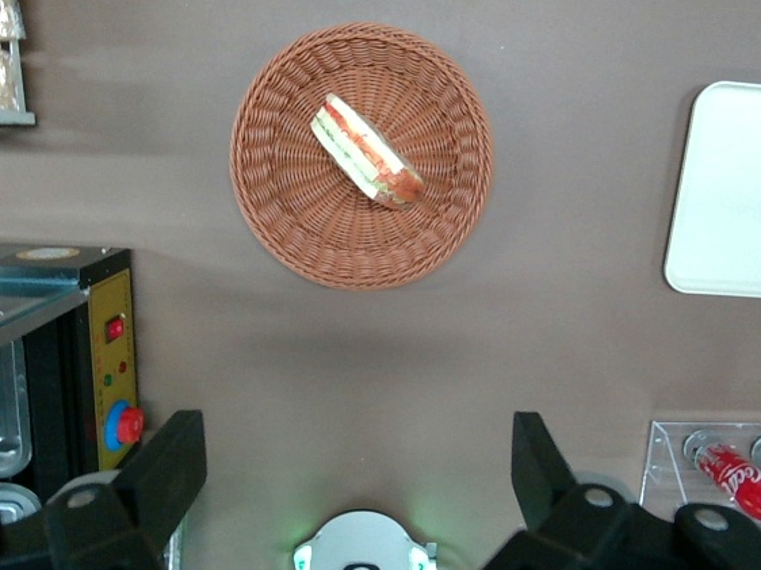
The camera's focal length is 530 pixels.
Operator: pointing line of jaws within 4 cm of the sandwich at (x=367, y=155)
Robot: No
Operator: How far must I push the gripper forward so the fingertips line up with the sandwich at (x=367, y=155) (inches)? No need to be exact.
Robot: 15 in
